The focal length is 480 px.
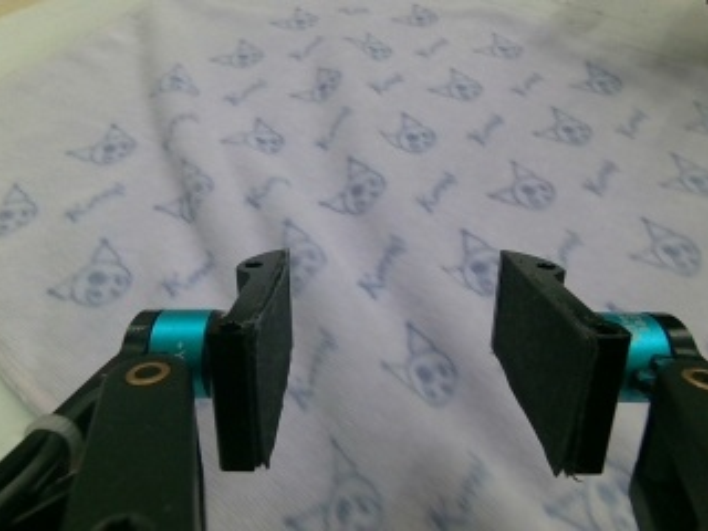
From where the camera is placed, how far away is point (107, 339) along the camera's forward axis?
0.17 metres

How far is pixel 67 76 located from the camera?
264mm

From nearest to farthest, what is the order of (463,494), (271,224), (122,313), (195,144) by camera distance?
(463,494)
(122,313)
(271,224)
(195,144)

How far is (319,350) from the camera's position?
0.16 meters

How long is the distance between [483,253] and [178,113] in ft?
0.54

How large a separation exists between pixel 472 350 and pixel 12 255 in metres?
0.18

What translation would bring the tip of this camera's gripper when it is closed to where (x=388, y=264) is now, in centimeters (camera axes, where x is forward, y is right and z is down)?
(7.2, 0.5, -0.8)

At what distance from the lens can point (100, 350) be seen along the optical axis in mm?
162

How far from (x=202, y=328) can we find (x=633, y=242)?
184 millimetres

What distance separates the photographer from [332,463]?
0.14 m

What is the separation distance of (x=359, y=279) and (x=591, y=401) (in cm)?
11.6

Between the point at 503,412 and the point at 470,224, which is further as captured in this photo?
the point at 470,224

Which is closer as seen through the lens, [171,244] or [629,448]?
[629,448]

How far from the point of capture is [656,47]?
0.969ft

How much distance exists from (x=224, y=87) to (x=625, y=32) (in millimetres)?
255

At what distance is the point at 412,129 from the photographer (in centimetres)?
23.7

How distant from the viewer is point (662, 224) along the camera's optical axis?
20.3 cm

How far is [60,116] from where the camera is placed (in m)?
0.24

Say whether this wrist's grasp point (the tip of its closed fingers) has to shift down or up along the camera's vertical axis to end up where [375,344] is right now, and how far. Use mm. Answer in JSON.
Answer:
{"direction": "down", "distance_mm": 20}

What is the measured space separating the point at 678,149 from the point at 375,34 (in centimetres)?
18.0

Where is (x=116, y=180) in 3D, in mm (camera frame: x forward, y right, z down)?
(212, -106, -38)

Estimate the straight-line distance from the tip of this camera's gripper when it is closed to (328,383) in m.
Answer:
0.06

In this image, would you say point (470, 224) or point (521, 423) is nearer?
point (521, 423)

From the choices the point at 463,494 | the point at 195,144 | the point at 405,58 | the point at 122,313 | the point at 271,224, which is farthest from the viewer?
the point at 405,58

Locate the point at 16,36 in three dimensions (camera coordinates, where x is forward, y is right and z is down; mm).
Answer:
(291, -208, -141)

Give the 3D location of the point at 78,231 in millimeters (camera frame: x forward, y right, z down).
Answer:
(194, -113, -14)

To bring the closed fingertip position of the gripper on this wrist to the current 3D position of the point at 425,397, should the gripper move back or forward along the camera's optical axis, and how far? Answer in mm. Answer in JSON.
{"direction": "forward", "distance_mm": 41}
